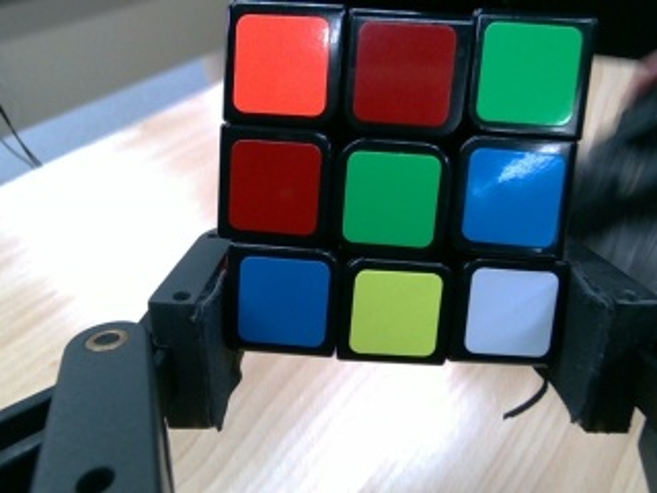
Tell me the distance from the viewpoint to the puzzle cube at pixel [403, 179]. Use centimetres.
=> 8.2
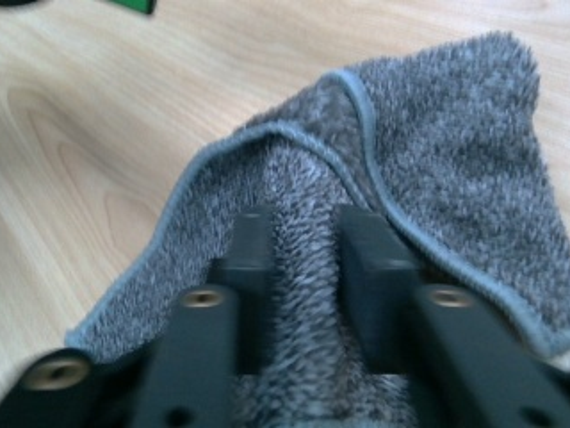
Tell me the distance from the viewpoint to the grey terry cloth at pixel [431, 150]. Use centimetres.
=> 12.5
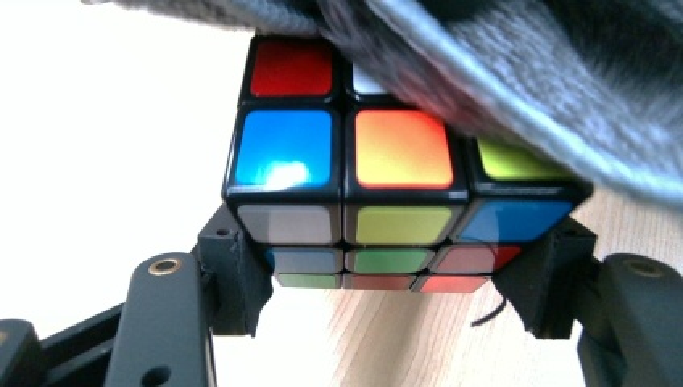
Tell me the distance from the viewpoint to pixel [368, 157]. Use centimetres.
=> 6.4
